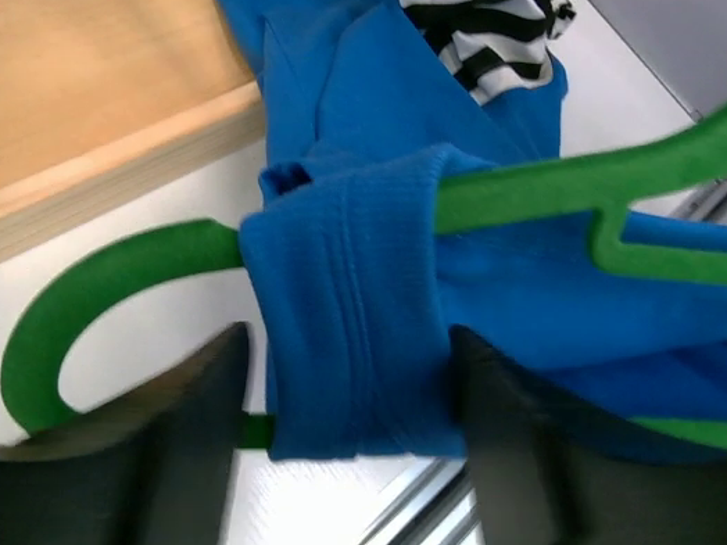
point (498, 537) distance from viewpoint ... 107 mm
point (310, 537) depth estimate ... 322 mm
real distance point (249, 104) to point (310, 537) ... 274 mm
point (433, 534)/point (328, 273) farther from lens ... point (433, 534)
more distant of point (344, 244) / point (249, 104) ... point (249, 104)
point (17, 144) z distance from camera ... 343 mm
